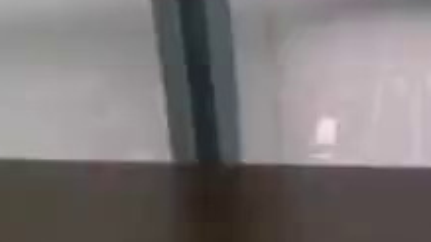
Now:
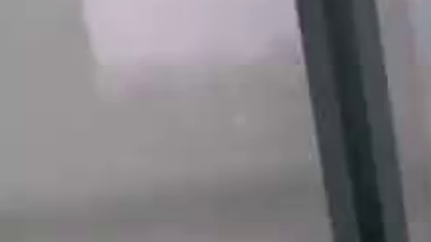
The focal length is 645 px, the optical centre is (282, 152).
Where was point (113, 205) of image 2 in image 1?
out of view
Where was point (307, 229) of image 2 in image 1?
[134, 63]
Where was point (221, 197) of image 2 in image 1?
[43, 24]
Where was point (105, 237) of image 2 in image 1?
out of view
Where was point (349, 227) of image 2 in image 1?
[175, 64]
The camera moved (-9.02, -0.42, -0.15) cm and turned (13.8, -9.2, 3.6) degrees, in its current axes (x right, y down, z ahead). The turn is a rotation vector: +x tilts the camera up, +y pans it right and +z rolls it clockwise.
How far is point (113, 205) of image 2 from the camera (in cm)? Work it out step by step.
In image 1: out of view, so can't triangulate
Depth ≈ 93.3 cm
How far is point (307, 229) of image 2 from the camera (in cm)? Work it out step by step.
In image 1: (134, 63)
Lens distortion: small
Corrected for the turn = (134, 63) rotated by (-13.8, 9.2, -3.6) degrees = (240, 226)
Disparity in x = 240 − 307 = -67 px
Pixels from centre = 240 − 282 = -42 px
Depth = (focal length × move right − pixels from centre × move ahead) ÷ disparity = (645 × (-9.02) − (-42) × (-0.15)) ÷ (-67) = (-5817.9 − 6.3) ÷ (-67) = -5824.2 ÷ (-67) = 86.9 cm
